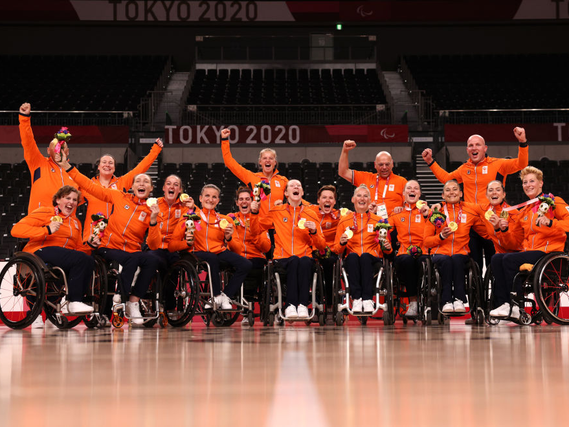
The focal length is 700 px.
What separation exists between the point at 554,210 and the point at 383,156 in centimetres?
182

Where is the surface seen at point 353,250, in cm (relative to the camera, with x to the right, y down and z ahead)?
(64, 34, 642)

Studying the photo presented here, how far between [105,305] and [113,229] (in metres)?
0.67

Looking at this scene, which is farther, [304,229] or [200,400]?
[304,229]

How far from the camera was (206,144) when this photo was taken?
55.0ft

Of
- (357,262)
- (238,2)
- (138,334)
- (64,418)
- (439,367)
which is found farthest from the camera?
(238,2)

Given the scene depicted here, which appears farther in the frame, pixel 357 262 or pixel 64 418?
pixel 357 262

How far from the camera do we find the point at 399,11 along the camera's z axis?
68.5 feet

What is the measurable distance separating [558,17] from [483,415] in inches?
820

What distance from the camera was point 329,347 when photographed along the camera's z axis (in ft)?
11.9

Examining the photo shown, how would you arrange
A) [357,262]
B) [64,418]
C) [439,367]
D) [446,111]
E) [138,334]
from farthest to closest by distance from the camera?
[446,111]
[357,262]
[138,334]
[439,367]
[64,418]

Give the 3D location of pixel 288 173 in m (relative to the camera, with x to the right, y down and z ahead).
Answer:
(0.08, -0.84, 14.75)

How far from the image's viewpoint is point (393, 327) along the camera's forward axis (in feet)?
19.0

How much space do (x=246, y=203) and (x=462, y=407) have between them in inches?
207

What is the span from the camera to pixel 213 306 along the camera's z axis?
5.93 meters

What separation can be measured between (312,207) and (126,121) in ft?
35.7

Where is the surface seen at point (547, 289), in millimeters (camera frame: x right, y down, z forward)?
(2115, 613, 5579)

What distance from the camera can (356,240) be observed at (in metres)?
6.38

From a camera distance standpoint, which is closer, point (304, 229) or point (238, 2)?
point (304, 229)

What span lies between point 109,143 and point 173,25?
21.2ft

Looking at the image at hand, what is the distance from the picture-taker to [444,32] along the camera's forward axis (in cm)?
2270

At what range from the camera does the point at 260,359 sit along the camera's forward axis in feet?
9.75

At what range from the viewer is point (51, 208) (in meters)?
5.94
